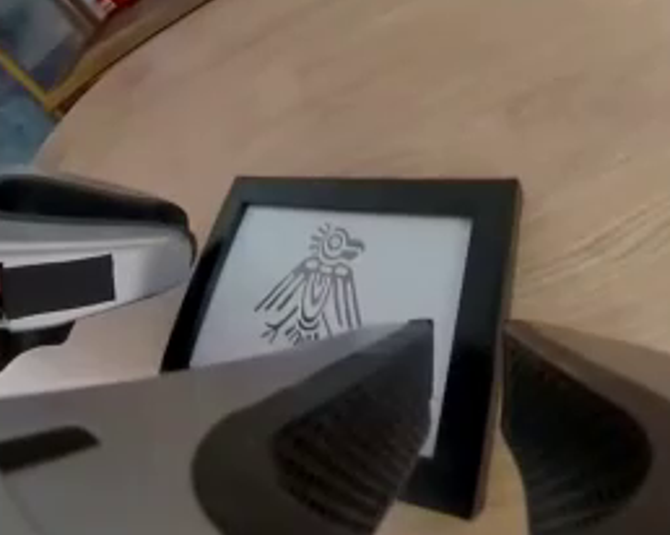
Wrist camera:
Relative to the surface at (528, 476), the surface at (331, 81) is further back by 134 millimetres.
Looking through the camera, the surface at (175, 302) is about 238 millimetres away.
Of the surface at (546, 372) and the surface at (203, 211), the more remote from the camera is the surface at (203, 211).
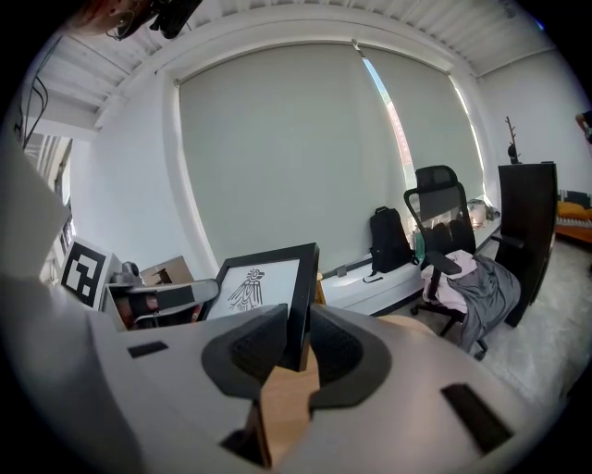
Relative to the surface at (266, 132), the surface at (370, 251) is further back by 190 millimetres.
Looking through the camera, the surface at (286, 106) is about 859 millimetres away.
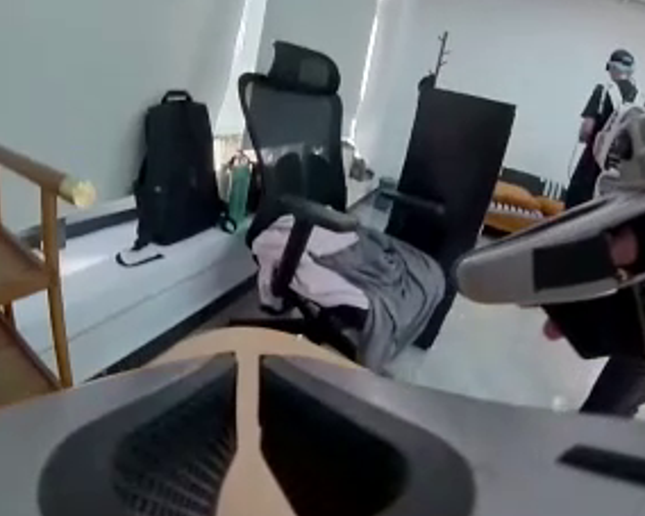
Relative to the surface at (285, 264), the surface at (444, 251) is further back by 466 millimetres.
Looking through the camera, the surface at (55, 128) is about 686 millimetres away.
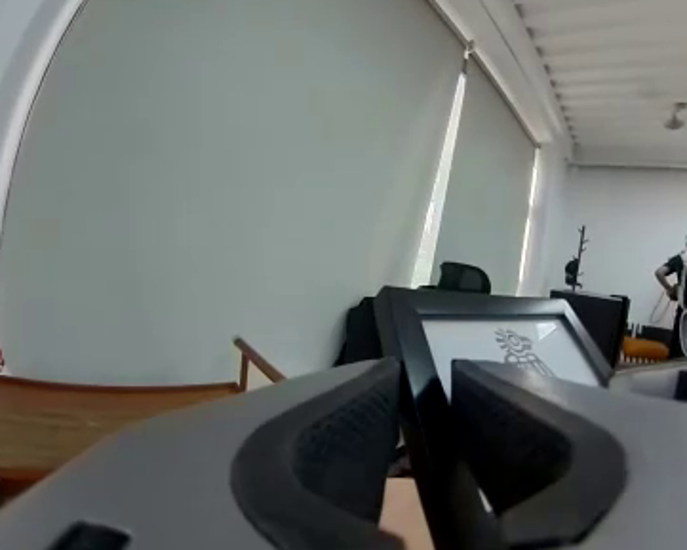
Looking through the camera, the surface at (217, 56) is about 804 millimetres away.
